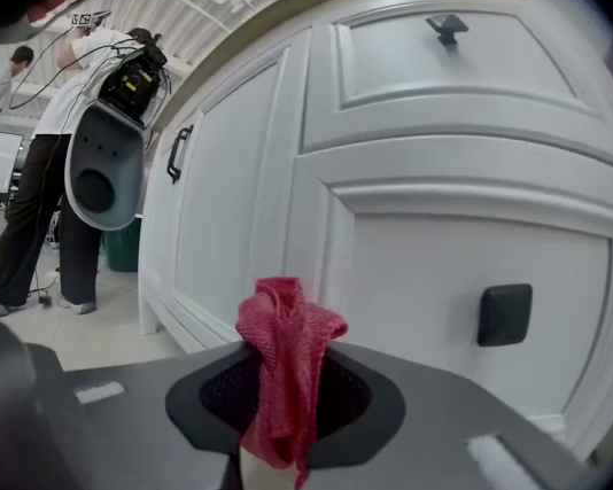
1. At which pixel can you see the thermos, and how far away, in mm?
I don't see any thermos in this image.
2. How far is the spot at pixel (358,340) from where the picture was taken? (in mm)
Roughly 109 mm.
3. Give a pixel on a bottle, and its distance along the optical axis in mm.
The camera can't see the bottle from here.
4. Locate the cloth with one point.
(287,360)
